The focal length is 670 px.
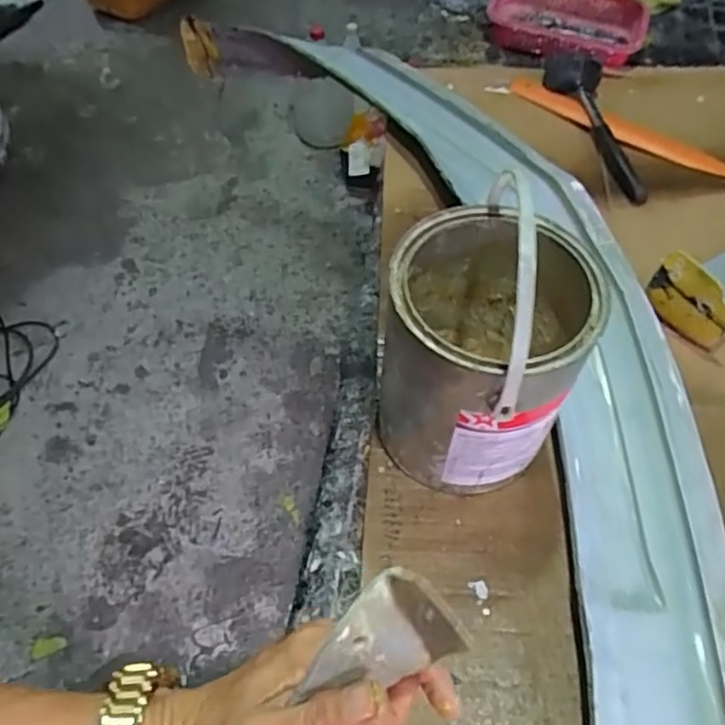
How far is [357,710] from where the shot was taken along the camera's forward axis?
0.853 feet

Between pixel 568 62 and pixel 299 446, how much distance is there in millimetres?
892

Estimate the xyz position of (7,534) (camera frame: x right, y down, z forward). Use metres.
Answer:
(-0.699, 0.342, 1.362)

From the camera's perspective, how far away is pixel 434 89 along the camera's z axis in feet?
3.04

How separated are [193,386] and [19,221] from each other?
2.318 feet

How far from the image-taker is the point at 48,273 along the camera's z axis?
175.7 centimetres

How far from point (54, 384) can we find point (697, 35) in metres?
1.46

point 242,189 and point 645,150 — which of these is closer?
point 645,150

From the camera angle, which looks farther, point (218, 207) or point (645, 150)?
point (218, 207)

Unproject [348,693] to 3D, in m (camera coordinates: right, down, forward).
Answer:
(-0.005, 0.133, 0.265)

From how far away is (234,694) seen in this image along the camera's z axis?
0.30 metres

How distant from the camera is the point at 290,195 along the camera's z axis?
1.83 meters

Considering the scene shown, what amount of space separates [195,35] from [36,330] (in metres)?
0.90

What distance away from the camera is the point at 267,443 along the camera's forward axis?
4.746 ft

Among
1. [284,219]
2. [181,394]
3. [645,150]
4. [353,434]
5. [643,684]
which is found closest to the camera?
[643,684]

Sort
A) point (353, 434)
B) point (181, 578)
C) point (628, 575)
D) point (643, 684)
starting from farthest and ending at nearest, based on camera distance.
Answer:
point (181, 578)
point (353, 434)
point (628, 575)
point (643, 684)

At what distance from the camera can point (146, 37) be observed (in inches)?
89.99

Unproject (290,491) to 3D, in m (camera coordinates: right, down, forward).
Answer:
(-0.144, 0.268, 1.380)

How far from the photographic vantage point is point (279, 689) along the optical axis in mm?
290

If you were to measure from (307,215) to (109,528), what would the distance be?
94.0 cm

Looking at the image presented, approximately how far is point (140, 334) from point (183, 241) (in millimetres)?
298

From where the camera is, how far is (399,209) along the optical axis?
81.1 centimetres

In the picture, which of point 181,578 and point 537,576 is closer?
point 537,576
